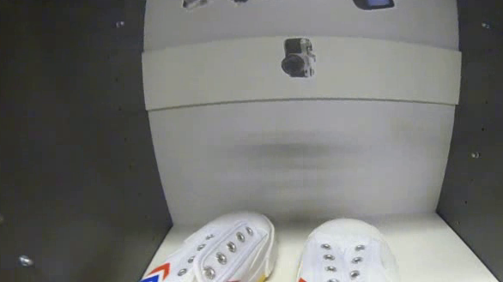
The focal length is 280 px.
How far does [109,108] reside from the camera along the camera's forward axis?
227 mm

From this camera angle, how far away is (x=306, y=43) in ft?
0.855

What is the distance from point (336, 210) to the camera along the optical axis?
12.07 inches

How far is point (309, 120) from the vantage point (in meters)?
0.279

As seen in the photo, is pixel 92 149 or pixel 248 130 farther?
pixel 248 130

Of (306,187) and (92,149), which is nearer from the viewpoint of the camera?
(92,149)

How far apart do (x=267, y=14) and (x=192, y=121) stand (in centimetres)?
14.6

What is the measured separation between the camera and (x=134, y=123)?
0.270 m

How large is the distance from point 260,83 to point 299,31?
72mm

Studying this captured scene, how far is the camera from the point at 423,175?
28.0 cm

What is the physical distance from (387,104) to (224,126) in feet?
0.559

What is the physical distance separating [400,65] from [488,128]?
0.114m

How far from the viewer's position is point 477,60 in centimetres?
20.6

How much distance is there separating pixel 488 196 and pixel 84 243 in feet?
1.158

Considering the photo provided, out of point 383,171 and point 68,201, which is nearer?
point 68,201

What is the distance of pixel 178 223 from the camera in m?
0.336

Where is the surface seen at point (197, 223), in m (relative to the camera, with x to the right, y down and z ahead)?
(-0.070, 0.115, 0.332)

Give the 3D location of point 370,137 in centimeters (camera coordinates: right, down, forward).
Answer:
(12.3, -0.7, 27.6)

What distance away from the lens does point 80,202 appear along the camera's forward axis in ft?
0.583

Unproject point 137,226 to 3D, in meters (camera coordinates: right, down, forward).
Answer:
(-0.117, 0.090, 0.253)

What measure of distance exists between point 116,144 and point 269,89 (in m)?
0.156
